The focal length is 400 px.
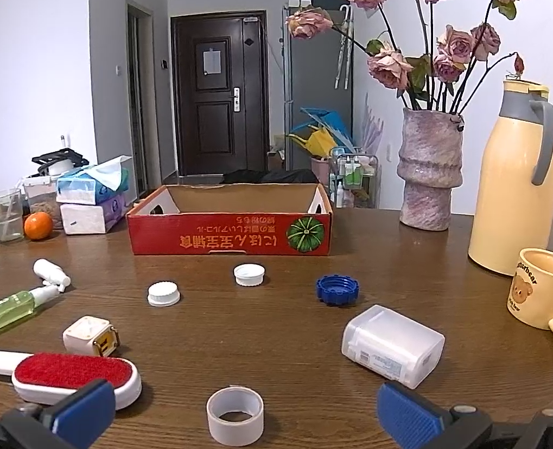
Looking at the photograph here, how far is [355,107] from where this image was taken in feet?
10.11

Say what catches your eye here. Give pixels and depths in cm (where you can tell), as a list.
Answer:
- red box (230, 224): 63.6 cm
- green bottle (7, 311): 43.0 cm
- yellow mug (545, 295): 42.3 cm
- white plug (90, 335): 36.7 cm
- brown wooden tabletop (300, 368): 37.8 cm
- clear box (393, 346)

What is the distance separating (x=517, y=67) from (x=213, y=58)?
4.75m

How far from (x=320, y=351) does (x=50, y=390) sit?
0.27m

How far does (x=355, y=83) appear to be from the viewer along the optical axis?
121.47 inches

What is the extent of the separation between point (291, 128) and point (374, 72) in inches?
108.84

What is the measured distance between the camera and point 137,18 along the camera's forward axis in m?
3.83

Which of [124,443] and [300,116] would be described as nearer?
[124,443]

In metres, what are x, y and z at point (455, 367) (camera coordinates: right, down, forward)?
(0.190, 0.142, 0.374)

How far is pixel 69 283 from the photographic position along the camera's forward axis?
1.745 feet

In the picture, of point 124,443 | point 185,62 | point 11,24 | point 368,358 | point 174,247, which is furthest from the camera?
point 185,62

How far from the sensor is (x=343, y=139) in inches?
102.56

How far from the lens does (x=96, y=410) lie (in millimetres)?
104

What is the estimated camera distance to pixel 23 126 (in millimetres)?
2795

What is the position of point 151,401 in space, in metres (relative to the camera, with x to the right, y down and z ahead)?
(-0.112, 0.157, 0.326)

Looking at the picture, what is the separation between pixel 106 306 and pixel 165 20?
4.98 meters

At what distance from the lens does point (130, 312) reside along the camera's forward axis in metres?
0.48

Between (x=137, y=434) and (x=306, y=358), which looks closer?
(x=137, y=434)
